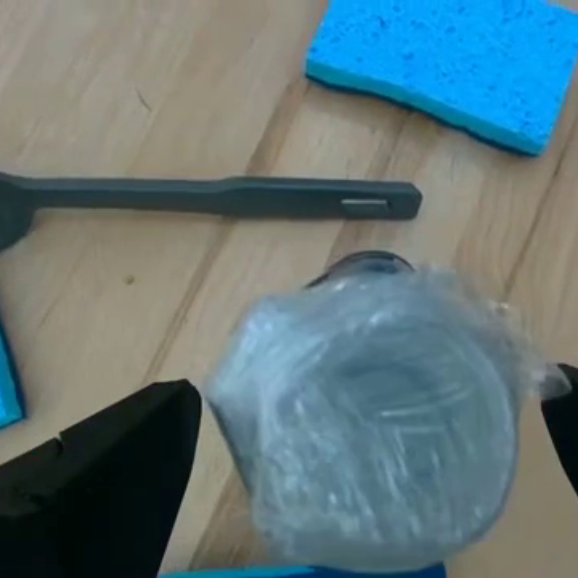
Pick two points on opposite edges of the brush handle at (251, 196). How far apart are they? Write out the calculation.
True size ~ 15.1 cm
Opposite edges: (32, 194), (419, 199)
Size in pixels = sqrt((419 - 32)**2 + (199 - 194)**2) = 387 px
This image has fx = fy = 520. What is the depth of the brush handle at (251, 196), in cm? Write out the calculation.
Depth = focal length * true size / size in pixels = 520 * 15.1 / 387 = 20.3 cm
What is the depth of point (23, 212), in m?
0.205
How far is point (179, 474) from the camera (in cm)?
9.4
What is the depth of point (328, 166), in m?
0.220
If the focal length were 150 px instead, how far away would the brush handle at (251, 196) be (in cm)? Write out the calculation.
Depth = focal length * true size / size in pixels = 150 * 15.1 / 387 = 5.9 cm
